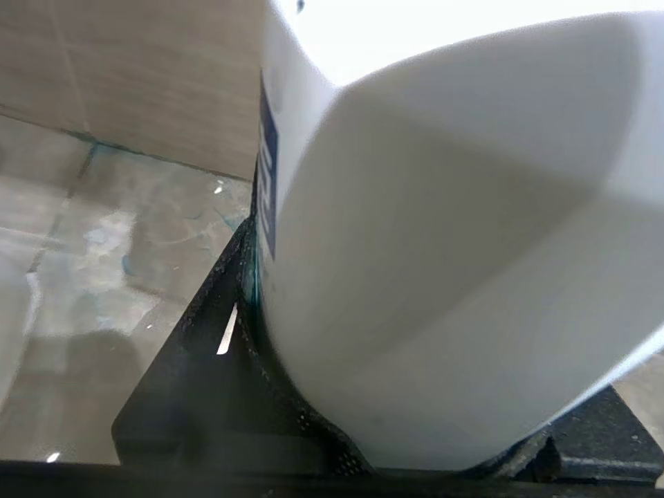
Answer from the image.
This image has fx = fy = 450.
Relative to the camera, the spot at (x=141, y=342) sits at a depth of 39.0 cm.
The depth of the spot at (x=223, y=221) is 46.2 cm.
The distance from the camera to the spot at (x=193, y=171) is 46.6 cm.
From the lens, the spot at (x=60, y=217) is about 41.8 cm away.
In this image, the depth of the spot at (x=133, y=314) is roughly 40.0 cm.
